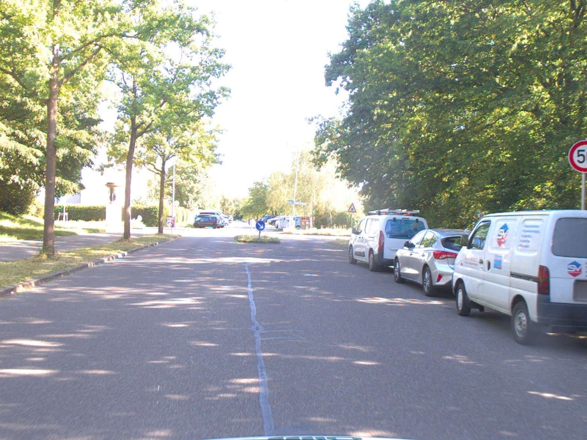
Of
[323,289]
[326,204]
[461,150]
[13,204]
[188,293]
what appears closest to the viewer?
[188,293]

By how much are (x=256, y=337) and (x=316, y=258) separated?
16.3m

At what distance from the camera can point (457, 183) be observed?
74.8ft

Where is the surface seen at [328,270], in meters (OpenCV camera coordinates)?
(1.09, 1.49, 18.51)

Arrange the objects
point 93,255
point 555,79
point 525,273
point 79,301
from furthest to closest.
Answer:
point 93,255
point 555,79
point 79,301
point 525,273

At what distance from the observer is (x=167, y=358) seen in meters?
6.59

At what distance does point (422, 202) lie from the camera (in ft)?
81.0

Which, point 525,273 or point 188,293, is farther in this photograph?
point 188,293

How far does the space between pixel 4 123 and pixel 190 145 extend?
1329 centimetres

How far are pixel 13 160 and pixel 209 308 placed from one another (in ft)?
63.5

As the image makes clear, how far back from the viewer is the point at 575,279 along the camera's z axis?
758cm

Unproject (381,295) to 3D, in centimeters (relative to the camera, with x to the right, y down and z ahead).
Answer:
(187, 153, 1261)

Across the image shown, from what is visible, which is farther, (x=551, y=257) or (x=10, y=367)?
(x=551, y=257)

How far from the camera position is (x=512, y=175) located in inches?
604

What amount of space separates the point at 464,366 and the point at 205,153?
35.0 metres

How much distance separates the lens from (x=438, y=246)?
42.3 feet

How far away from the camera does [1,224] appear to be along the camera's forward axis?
37.1 metres

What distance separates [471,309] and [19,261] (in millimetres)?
13768

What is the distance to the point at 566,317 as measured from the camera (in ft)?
24.7

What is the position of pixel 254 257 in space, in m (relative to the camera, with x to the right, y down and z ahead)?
(-1.51, 1.40, 23.09)

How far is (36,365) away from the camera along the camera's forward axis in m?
6.28

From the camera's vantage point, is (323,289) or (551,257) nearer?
(551,257)

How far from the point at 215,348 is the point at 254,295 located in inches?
197
